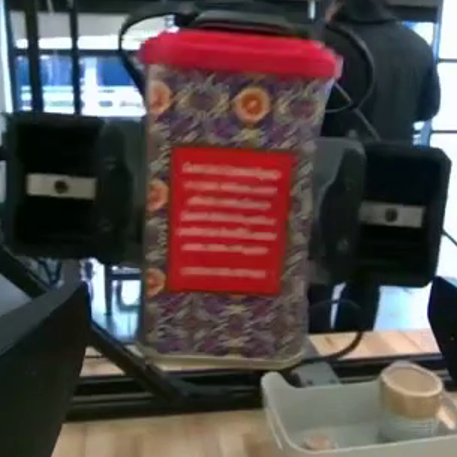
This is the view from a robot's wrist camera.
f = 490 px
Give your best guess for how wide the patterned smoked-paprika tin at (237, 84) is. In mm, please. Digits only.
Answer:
39
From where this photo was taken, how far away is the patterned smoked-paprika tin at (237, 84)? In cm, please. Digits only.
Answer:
10.9
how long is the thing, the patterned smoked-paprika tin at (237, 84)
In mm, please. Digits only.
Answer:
81
